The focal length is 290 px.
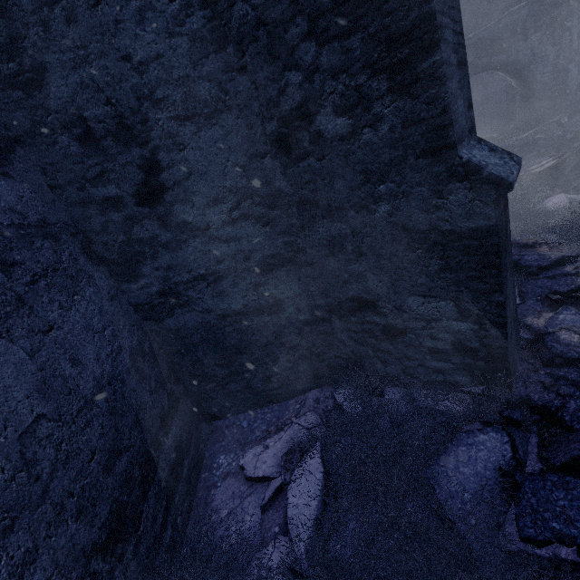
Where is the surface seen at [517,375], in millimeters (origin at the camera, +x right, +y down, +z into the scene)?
(2002, 752, 2547)

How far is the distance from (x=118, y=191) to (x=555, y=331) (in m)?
4.27

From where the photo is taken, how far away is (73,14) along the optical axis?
2.17 meters

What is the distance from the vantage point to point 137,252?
2938 mm

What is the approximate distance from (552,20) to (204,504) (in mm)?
16394

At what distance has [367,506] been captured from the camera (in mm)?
2225

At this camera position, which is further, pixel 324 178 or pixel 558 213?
pixel 558 213

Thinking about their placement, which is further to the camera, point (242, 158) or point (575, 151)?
point (575, 151)

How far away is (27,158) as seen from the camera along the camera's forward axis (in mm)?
2533

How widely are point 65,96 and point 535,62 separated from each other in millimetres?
14632

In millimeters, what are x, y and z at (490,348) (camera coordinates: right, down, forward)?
(1609, 468, 2324)

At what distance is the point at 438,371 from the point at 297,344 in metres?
1.49

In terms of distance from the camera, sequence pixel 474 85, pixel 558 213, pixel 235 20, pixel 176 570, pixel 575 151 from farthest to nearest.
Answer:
pixel 474 85, pixel 575 151, pixel 558 213, pixel 176 570, pixel 235 20

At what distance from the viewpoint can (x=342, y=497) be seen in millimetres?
2326

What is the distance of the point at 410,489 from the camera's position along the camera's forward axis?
7.19 feet

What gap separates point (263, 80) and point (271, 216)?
107 centimetres

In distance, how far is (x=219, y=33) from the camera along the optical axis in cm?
223

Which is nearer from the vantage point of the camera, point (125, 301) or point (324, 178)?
point (324, 178)

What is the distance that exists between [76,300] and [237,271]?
143 centimetres

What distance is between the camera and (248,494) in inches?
112

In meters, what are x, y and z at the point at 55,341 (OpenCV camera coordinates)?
(-1.77, 0.39, 2.19)

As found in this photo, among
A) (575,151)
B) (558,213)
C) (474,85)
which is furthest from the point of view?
(474,85)

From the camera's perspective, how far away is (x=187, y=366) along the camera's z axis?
11.6 ft
